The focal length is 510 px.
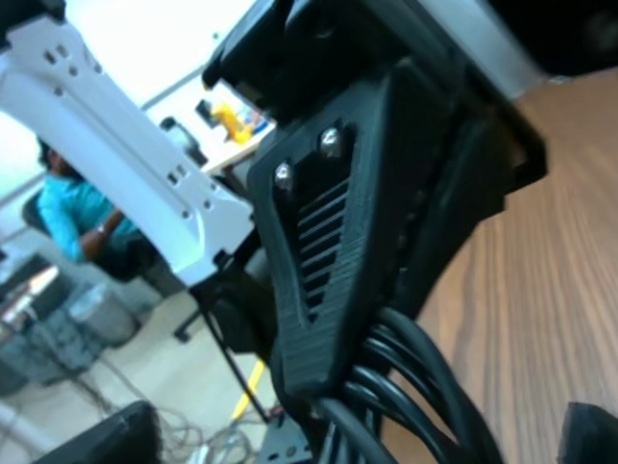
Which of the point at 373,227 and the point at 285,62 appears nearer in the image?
the point at 373,227

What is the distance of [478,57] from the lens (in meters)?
0.138

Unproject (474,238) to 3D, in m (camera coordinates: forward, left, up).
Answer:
(0.522, -0.175, -0.007)

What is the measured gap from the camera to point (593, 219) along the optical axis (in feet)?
1.426

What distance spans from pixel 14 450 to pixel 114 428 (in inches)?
71.67

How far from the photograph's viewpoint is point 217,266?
0.366 meters

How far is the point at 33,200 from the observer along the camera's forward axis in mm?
2820

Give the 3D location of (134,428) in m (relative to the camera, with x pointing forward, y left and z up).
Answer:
(0.086, 0.028, -0.032)

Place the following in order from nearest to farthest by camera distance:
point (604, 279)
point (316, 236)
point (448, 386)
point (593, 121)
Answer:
point (448, 386)
point (316, 236)
point (604, 279)
point (593, 121)

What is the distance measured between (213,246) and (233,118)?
79.11 inches

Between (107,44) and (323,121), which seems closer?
(323,121)

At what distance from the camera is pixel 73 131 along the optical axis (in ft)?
1.148

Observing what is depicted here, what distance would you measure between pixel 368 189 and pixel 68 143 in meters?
0.300

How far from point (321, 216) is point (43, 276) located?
5.899 feet

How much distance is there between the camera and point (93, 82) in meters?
0.353

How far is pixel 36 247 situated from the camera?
9.854 ft

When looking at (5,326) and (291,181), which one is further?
(5,326)

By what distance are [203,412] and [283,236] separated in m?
1.986

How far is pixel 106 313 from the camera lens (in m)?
3.038

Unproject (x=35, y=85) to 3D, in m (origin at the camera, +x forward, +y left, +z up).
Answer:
(0.338, 0.168, 0.090)

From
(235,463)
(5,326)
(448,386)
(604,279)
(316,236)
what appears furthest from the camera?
(5,326)

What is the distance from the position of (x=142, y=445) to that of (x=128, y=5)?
2.754 m

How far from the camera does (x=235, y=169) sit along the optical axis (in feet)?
8.018
